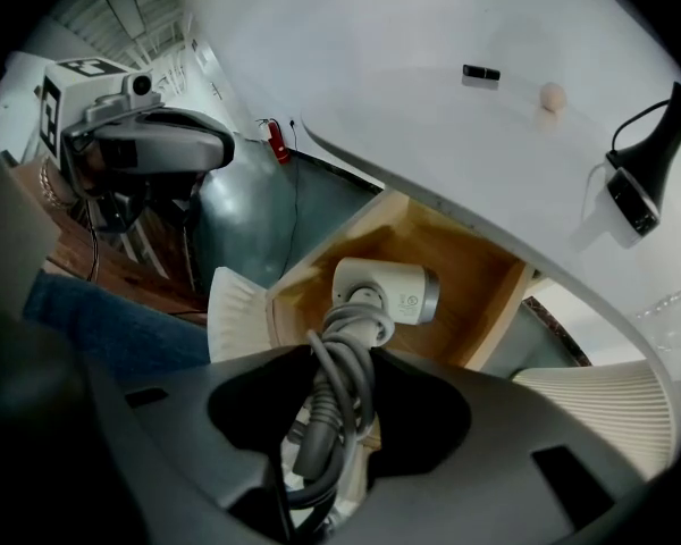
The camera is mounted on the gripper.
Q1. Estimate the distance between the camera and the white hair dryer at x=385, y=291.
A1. around 14.9 cm

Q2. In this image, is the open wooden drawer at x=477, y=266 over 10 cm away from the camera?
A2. yep

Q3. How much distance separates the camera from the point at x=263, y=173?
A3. around 174.1 cm

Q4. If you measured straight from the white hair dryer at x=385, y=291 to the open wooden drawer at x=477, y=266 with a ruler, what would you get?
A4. around 22.0 cm

